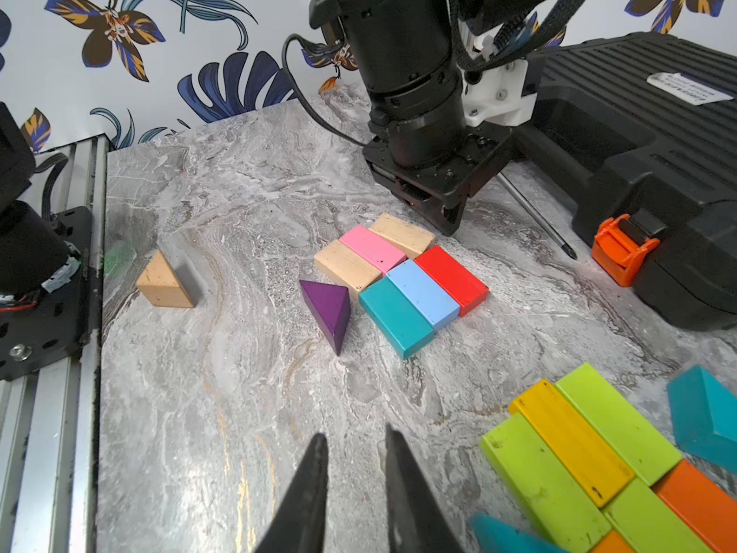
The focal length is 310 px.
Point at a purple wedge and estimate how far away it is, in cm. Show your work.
Location: (329, 306)
Opposite edges: (315, 319), (350, 300)
Size in the image = sqrt((350 - 315)**2 + (319 - 300)**2) = 40 px
Actual size ~ 2.9 cm
Depth = focal length * actual size / size in the image = 310 * 2.9 / 40 = 22.5 cm
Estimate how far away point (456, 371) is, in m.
0.22
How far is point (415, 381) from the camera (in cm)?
22.1
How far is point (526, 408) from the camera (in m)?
0.19
